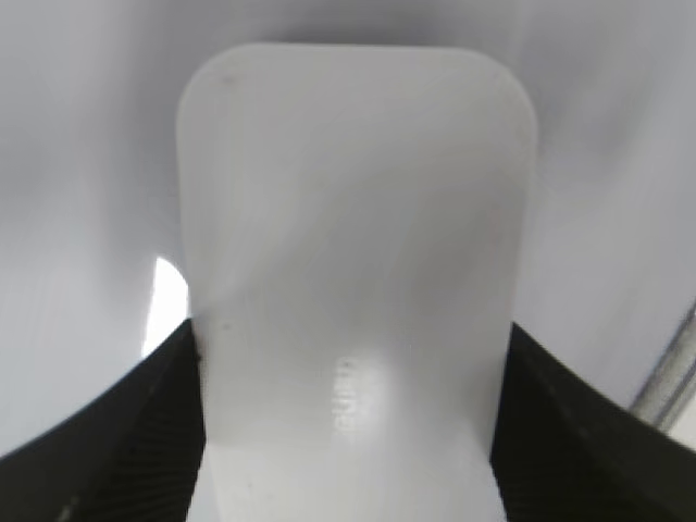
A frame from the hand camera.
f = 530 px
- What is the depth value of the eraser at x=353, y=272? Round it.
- The depth is 11 centimetres.
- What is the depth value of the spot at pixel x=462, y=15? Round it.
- The depth is 12 centimetres.
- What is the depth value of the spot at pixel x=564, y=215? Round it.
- The depth is 15 centimetres.
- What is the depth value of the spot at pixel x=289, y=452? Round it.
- The depth is 12 centimetres.
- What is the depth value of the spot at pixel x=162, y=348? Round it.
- The depth is 10 centimetres.
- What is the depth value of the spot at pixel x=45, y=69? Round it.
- The depth is 11 centimetres.
